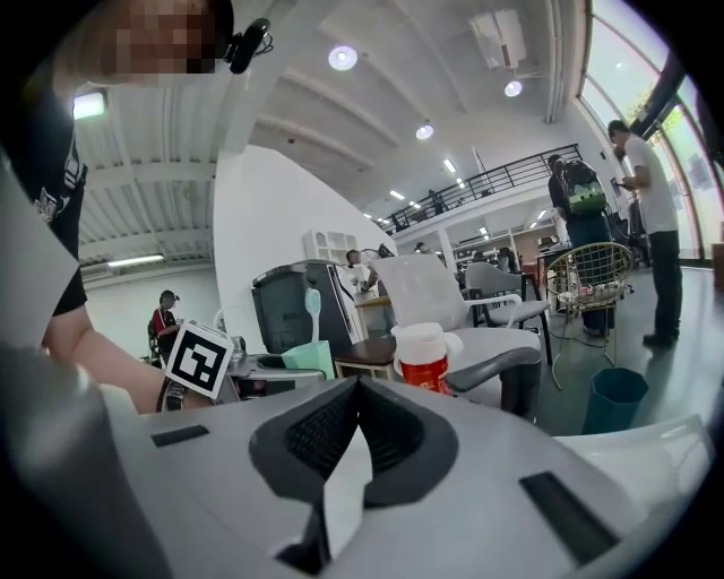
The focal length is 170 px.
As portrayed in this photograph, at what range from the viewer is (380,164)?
18.199 ft

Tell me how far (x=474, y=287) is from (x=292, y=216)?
8.278 feet

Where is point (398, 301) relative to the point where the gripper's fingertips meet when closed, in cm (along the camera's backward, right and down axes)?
(-57.4, 15.5, -1.2)

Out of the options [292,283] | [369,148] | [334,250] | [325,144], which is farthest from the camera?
[369,148]

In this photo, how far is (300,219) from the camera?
8.150 feet

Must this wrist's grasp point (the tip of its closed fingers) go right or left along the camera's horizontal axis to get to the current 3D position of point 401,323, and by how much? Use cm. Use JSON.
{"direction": "right", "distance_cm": 15.6}

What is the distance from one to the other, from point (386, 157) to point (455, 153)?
242.4 centimetres

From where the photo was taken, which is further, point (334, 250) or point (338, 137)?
point (338, 137)

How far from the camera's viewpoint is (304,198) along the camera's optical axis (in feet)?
8.524

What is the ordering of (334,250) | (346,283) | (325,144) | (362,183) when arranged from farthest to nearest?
(362,183) > (325,144) > (334,250) > (346,283)

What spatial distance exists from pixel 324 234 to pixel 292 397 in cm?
271.4

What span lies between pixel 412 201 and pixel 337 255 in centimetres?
489.7

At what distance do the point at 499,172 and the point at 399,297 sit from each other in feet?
19.577

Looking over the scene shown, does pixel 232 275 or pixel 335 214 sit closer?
pixel 232 275

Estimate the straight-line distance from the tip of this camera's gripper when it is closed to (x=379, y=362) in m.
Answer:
0.700

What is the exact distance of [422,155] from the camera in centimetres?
471.8

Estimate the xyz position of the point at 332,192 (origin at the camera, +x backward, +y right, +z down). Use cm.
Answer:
(-308.7, -59.8, -195.8)

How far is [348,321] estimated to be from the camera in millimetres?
1274

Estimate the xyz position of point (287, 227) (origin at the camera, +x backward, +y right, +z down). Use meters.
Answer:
(-2.294, -1.084, -0.928)

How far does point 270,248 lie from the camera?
204.7 centimetres

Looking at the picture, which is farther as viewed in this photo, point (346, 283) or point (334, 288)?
point (346, 283)

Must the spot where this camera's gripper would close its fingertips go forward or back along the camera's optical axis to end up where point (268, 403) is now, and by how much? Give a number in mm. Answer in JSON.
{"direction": "back", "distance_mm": 45}

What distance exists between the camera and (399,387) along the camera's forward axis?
8.8 cm

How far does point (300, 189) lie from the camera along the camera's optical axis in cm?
255.3

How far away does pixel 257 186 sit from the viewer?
6.493ft

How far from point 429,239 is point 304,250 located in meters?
4.630

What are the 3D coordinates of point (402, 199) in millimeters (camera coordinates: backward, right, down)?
(-6151, 1573, -3614)
